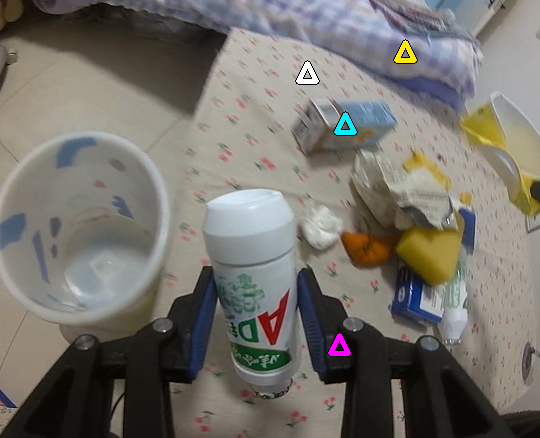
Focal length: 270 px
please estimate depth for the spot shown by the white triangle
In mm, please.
333 mm

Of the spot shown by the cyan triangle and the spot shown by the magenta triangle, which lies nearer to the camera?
The spot shown by the magenta triangle

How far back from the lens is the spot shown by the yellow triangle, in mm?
335 mm

